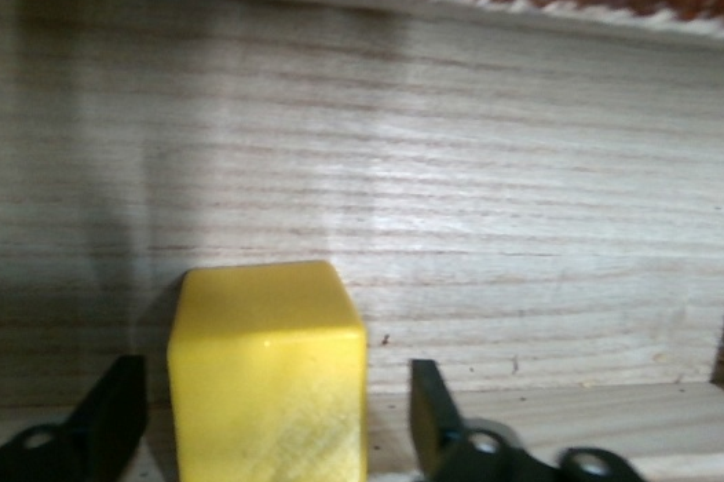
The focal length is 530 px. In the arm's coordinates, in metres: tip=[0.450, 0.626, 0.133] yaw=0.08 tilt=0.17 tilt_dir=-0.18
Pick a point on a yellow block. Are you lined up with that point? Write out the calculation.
Yellow block: at (271, 384)
Spot straight below the gripper: (282, 379)
Error right in the image ≈ -0.006 m
Error up in the image ≈ 0.015 m
Image right, in the arm's axes = (cos(yaw), sin(yaw)) = (cos(0.08), sin(0.08)) = (0.997, 0.080)
Image up, in the arm's axes = (-sin(yaw), cos(yaw)) = (-0.080, 0.997)
Move = error right × image right + error up × image up = -0.006 × (0.997, 0.080) + 0.015 × (-0.080, 0.997) = (-0.007, 0.014) m
New position = tip + move = (0.450, 0.626) + (-0.007, 0.014) = (0.443, 0.640) m
Distance to move = √((-0.007)² + 0.014²) = 0.016 m
Lined up (within 0.02 m)? 0.016 < 0.02, so yes
